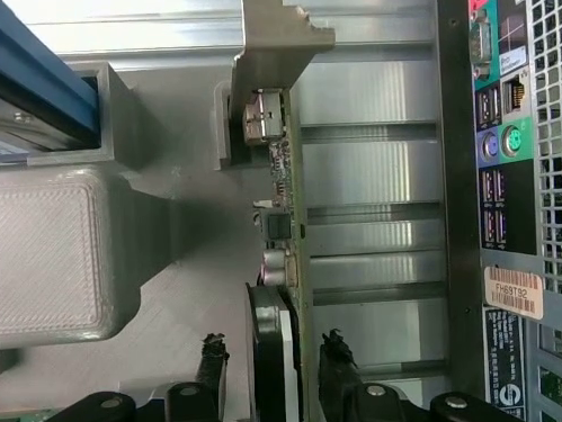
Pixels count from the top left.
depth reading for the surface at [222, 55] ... 8.5 inches.
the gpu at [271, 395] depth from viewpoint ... 5.3 inches.
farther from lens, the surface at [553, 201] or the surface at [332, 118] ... The surface at [332, 118].
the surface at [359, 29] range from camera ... 8.7 inches.
